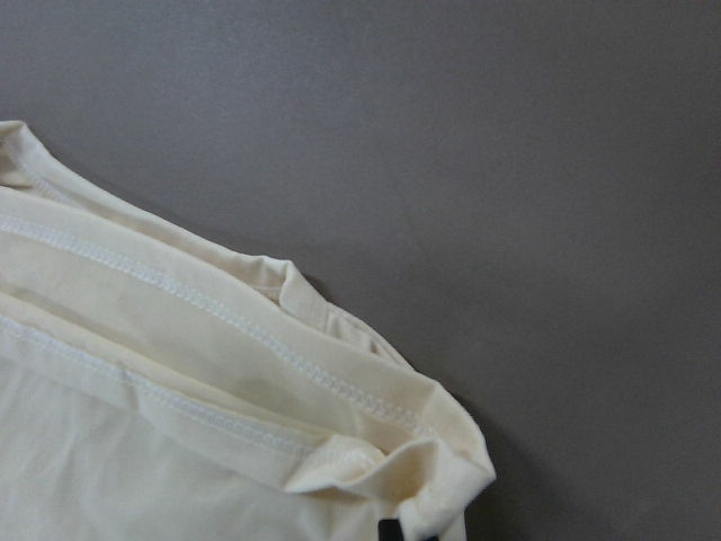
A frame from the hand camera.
The point at <77, 404> has a depth from the camera of 22.0 cm.
The segment joining the point at <667, 392> and the point at <697, 349> has a length of 1.6 cm.
In this image, the depth of the point at <521, 441> is roughly 17.6 cm.
A string stretched from the point at <507, 277> to the point at <77, 404> would measure 18.3 cm.
Along the camera's viewing axis, the point at <507, 277> is 17.8 cm out.
